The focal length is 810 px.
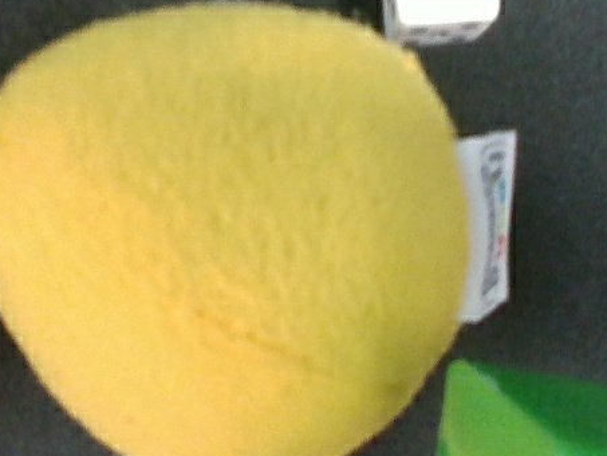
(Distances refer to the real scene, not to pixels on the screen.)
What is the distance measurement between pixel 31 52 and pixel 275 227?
82 mm

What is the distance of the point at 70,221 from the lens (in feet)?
0.289

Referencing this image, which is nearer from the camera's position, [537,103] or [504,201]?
[504,201]

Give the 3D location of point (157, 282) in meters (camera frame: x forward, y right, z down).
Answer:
(0.086, -0.016, 0.006)

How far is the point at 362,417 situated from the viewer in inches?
3.87

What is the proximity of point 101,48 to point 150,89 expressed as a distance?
0.038 ft

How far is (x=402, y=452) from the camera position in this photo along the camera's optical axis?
0.148 m

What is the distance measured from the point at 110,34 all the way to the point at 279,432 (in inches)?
2.07

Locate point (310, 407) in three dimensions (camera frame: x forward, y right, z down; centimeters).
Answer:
(9.2, 0.1, 2.0)

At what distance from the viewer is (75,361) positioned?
9.4 cm

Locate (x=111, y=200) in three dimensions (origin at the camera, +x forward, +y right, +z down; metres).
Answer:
(0.087, -0.021, -0.003)

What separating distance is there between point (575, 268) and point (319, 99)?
76 mm

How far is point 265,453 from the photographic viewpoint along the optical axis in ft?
0.321

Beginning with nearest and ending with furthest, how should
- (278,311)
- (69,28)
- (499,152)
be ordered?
(278,311) < (499,152) < (69,28)

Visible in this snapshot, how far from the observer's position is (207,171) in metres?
0.087

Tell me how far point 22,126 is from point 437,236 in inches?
1.97

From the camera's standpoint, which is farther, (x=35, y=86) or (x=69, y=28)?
(x=69, y=28)

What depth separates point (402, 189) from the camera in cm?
9.4

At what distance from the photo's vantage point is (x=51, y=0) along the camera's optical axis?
146 millimetres

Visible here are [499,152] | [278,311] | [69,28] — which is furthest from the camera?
[69,28]

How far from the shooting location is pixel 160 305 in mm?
87

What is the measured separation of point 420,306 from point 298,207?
0.020m

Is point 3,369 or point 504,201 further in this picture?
point 3,369
